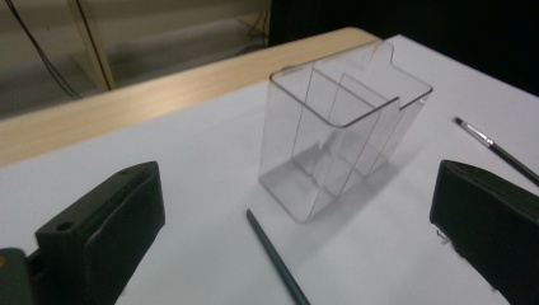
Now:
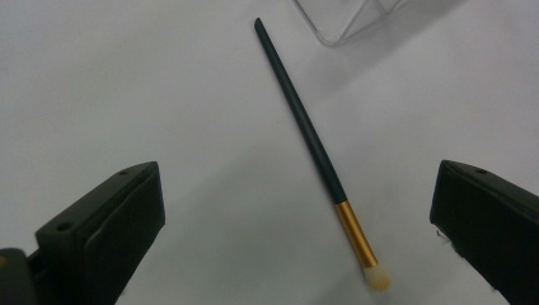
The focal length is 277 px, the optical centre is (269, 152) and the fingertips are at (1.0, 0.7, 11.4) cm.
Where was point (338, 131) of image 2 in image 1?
[321, 290]
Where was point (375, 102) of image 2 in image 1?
[345, 262]
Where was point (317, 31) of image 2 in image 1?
[291, 214]
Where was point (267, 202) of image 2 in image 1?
out of view
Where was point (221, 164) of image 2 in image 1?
out of view
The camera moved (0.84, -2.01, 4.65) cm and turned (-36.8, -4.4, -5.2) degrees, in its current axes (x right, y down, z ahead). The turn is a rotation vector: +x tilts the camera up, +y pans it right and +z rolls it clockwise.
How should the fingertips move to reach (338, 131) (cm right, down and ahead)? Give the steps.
In image 1: (321, 290)
Lens distortion: small
With the camera's turn undone = (321, 290) rotated by (36.8, 4.4, 5.2) degrees = (334, 107)
Parallax in y = 107 − 131 = -24 px
Pixels from centre = 107 − 152 = -45 px
Depth = (focal length × move down − pixels from centre × move ahead) / parallax = (277 × (-2.01) − (-45) × 4.65) / (-24) = (-556.77 − (-209.25)) / (-24) = -347.52 / (-24) = 14.5 cm
Right of the camera = (x − centre x) × depth / focal length = (338 − 269) × 14.5 / 277 = 3.6 cm
Down from the camera = (y − centre y) × depth / focal length = (131 − 152) × 14.5 / 277 = -1.1 cm
Offset = (right, down, depth) − fingertips = (3.6, -1.1, 14.5) − (1.0, 0.7, 11.4) = (2.6, -1.8, 3.1) cm
If I closed now, would that point be between the fingertips? no
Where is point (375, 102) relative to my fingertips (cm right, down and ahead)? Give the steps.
In image 1: (345, 262)
Lens distortion: small, but there's too little parallax to triangulate reliably
Depth by eye ≈ 15.7 cm
Right of the camera = (x − centre x) × depth / focal length = (375 − 269) × 15.7 / 277 = 6.0 cm
Down from the camera = (y − centre y) × depth / focal length = (102 − 152) × 15.7 / 277 = -2.8 cm
Offset = (right, down, depth) − fingertips = (6.0, -2.8, 15.7) − (1.0, 0.7, 11.4) = (5.0, -3.5, 4.3) cm
If I closed now, would that point be between the fingertips? no
